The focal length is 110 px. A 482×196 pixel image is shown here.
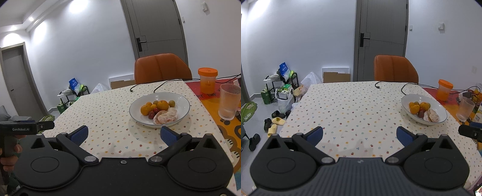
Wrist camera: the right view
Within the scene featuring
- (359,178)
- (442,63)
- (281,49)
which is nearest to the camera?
(359,178)

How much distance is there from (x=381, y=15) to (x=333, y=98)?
1.700m

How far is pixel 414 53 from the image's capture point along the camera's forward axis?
1473 millimetres

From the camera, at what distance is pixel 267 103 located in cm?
160.6

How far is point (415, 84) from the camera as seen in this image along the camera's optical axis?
70.7cm

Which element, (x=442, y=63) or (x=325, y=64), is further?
(x=325, y=64)

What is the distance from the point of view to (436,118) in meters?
0.339

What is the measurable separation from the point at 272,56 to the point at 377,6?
78.36 inches

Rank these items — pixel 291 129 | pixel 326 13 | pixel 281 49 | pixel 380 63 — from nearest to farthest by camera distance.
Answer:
pixel 291 129 < pixel 380 63 < pixel 326 13 < pixel 281 49

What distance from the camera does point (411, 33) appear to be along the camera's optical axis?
142.8 cm

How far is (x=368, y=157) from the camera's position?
9.76 inches

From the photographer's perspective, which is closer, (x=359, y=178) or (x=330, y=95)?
(x=359, y=178)

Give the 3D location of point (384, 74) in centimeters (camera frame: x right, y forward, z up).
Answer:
(17.6, 78.5, 18.9)

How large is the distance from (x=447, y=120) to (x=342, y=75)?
5.324ft

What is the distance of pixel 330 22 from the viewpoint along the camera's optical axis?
138.9 cm

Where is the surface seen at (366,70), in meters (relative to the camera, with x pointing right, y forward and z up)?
(0.092, 1.834, 0.509)

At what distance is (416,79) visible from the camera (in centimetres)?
89.0

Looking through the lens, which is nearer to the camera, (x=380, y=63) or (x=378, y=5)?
(x=380, y=63)

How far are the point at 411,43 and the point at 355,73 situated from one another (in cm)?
108.5

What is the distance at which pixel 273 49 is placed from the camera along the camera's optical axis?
1.387 meters

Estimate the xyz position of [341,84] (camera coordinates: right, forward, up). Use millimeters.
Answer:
(-110, 639, 96)

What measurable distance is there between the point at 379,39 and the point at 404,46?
486mm

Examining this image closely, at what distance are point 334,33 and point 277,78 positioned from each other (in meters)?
1.249
